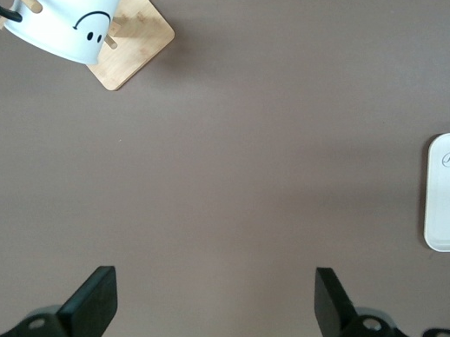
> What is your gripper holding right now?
Nothing
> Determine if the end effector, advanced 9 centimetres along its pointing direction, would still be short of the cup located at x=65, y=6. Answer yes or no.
Yes
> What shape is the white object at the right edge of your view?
It looks like a rectangle with rounded corners.
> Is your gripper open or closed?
Open
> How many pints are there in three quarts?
There are six pints in three quarts.
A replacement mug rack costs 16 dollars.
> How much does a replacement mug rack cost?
16 dollars
